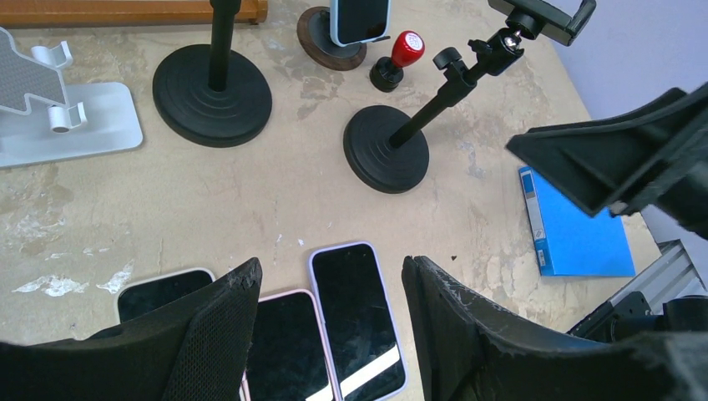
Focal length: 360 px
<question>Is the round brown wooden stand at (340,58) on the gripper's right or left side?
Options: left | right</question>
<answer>left</answer>
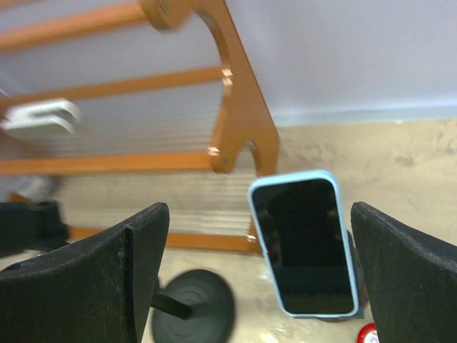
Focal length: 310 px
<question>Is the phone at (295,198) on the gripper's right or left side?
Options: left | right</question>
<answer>right</answer>
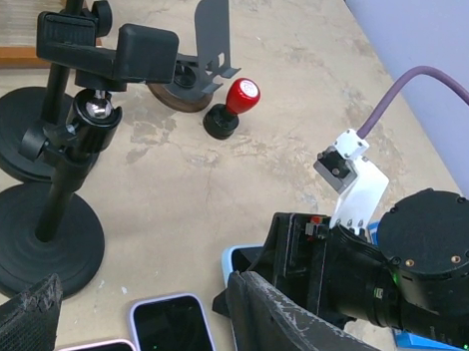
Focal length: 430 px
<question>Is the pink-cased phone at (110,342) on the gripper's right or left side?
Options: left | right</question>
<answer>left</answer>
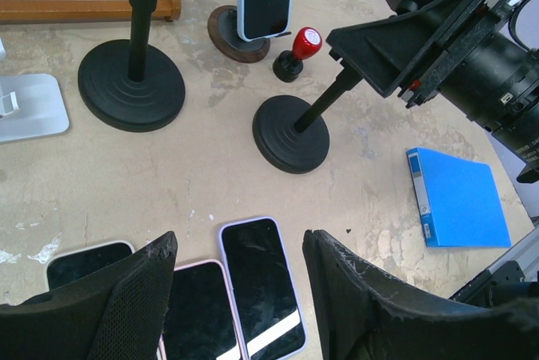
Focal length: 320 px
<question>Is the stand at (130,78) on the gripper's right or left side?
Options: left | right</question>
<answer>left</answer>
